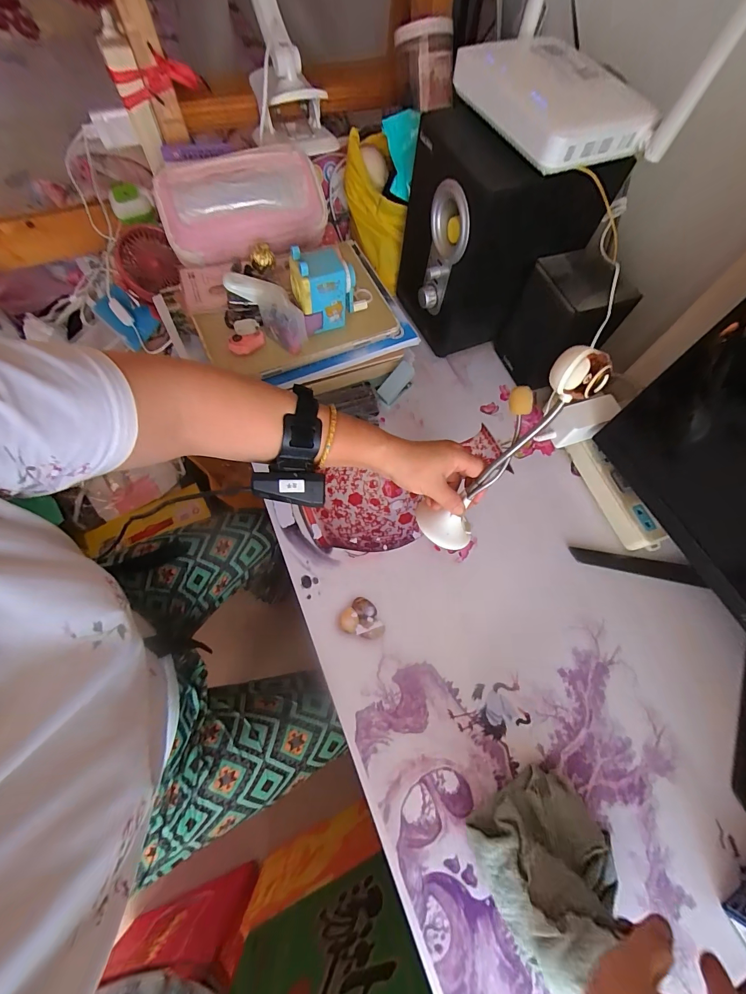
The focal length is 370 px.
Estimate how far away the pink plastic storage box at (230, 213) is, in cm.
49.0
